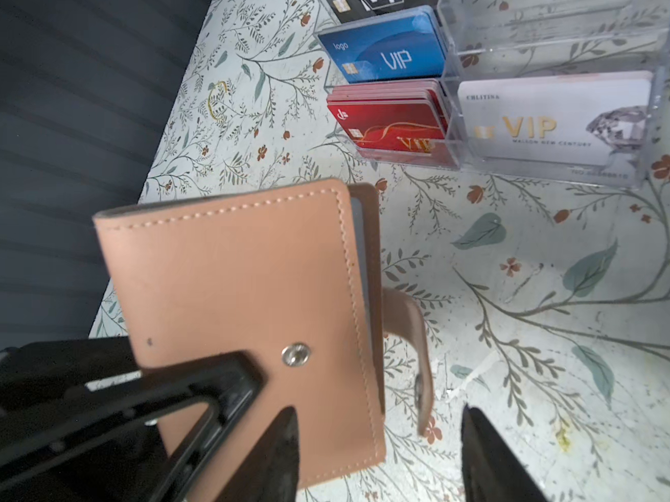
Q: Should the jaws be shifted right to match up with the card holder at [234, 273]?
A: no
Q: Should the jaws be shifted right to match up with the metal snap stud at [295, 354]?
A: no
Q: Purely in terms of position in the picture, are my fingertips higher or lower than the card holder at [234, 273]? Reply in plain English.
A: In the picture, the fingertips appear lower than the card holder at [234, 273].
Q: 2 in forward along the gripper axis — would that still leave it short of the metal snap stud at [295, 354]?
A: no
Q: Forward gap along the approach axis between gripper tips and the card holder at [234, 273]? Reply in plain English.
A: Measured along the approach axis, the fingertips are short of the card holder at [234, 273] by 0.9 in.
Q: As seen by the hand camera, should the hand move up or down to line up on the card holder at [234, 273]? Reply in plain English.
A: In the camera picture, the jaws need to travel toward the card holder at [234, 273] by going up.
